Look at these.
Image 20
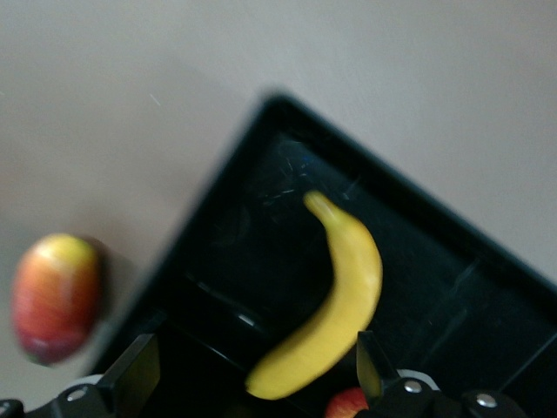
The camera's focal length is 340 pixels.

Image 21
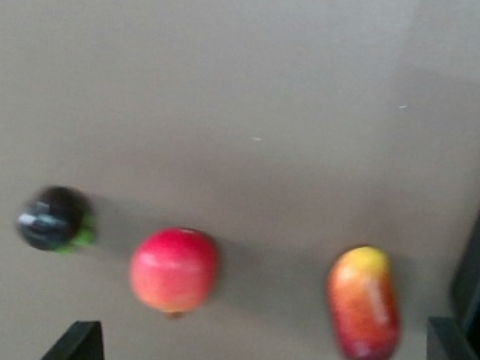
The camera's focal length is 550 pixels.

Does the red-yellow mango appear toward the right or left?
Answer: right
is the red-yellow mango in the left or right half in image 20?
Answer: left
